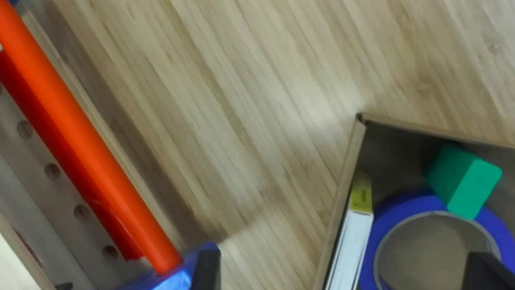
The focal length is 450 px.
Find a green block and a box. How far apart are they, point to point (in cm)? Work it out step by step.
Green block: at (465, 182), depth ≈ 22.3 cm
Box: at (343, 276), depth ≈ 23.7 cm
Offset across the image ≈ 7.6 cm
Depth offset = 23.7 − 22.3 = 1.4 cm
Straight-line distance = √(offset across the image² + depth offset²) = √(7.6² + 1.4²) = 7.7 cm
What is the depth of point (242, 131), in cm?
33.6
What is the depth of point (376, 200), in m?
0.326
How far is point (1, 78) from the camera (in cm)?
35.6
